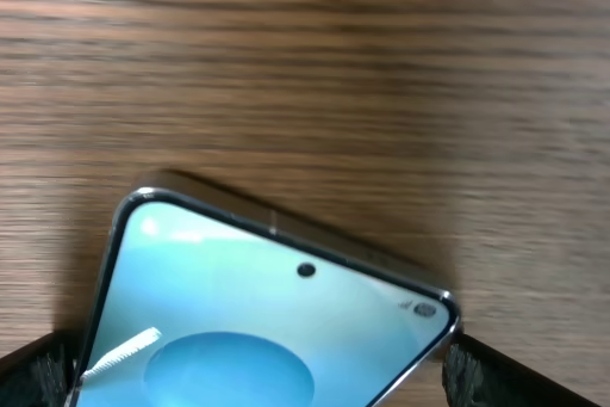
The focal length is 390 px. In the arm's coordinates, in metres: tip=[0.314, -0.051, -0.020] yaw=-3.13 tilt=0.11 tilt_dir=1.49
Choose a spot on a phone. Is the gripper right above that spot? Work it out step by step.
Phone: at (266, 324)
Spot straight below the gripper: (261, 352)
Offset right in the image: about 0.001 m
Offset up in the image: about 0.015 m
Image right, in the arm's axes = (cos(yaw), sin(yaw)) = (cos(-3.13), sin(-3.13)) = (-1.000, -0.012)
Image up, in the arm's axes = (-sin(yaw), cos(yaw)) = (0.012, -1.000)
Move = offset right * image right + offset up * image up = 0.001 * (-1.000, -0.012) + 0.015 * (0.012, -1.000) = (-0.001, -0.015) m
Target = tip + move = (0.314, -0.051) + (-0.001, -0.015) = (0.313, -0.066) m
Length of the move = sqrt((-0.001)^2 + (-0.015)^2) = 0.015 m
Lined up (within 0.02 m)? 0.015 < 0.02, so yes
